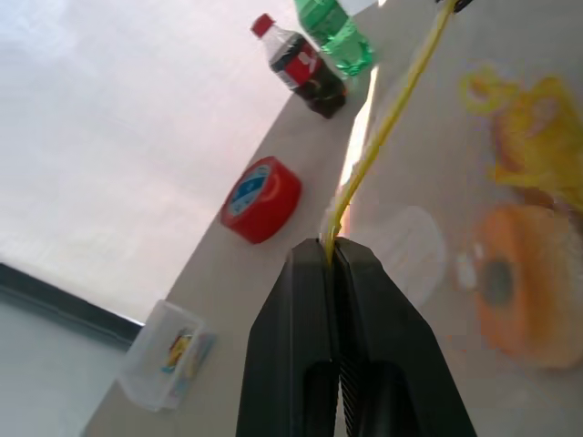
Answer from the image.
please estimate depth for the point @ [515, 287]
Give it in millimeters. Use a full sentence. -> The z-distance from the camera to the point @ [515, 287] is 198 mm.
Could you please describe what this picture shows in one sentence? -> A black gripper holds a thin yellow strip above a grey surface, with two bottles, a red roll of tape, a clear plastic container, and blurry orange and yellow objects around it.
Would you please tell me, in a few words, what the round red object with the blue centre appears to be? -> A roll of tape
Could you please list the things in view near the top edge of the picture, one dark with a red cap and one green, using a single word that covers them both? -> Bottles
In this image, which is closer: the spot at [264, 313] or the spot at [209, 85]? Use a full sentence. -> Of the spot at [264, 313] and the spot at [209, 85], the lower depth value goes to the spot at [264, 313].
